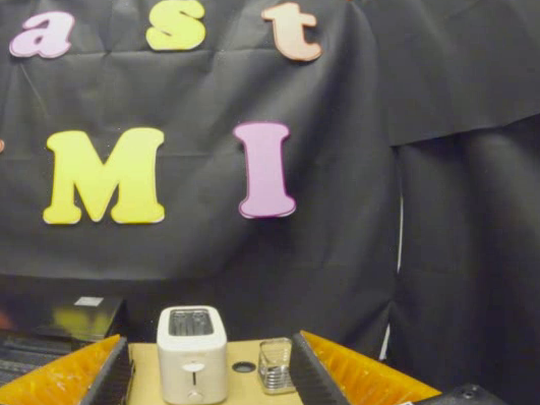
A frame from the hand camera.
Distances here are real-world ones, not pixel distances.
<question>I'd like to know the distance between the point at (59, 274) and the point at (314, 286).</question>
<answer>778 mm</answer>
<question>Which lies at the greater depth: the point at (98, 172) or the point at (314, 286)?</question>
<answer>The point at (314, 286)</answer>
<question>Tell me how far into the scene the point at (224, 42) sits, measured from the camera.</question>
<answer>958 mm</answer>
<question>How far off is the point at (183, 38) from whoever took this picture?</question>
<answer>919 mm</answer>
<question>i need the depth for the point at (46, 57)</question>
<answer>773 mm</answer>
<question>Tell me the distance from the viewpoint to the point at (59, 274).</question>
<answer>767 mm</answer>
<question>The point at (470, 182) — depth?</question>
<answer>747 mm</answer>
